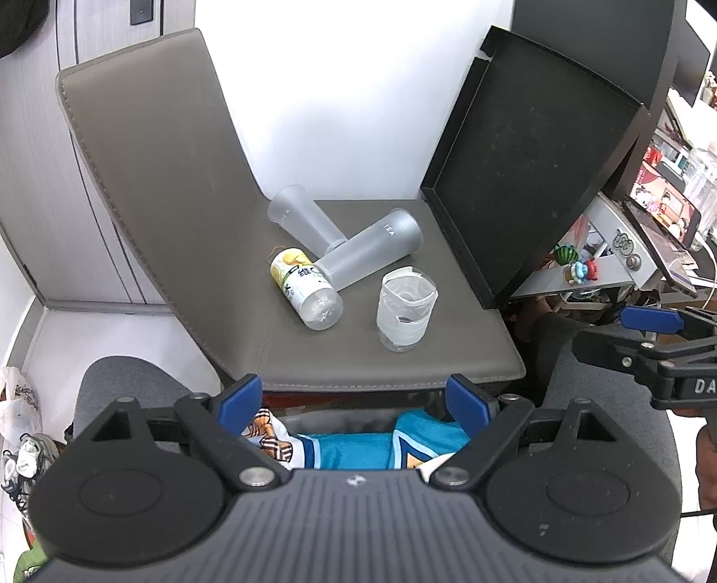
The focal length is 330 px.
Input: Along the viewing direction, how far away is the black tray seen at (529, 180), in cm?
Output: 45.4 centimeters
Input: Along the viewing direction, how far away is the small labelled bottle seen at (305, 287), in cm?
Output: 45.0 centimeters
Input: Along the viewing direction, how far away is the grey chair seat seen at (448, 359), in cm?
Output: 45.9 centimeters
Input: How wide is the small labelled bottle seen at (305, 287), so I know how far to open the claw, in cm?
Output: 6.1 centimeters
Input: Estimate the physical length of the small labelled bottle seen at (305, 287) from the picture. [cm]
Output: 13.6 centimeters
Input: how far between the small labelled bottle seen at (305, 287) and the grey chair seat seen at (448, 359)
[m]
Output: 0.226 meters
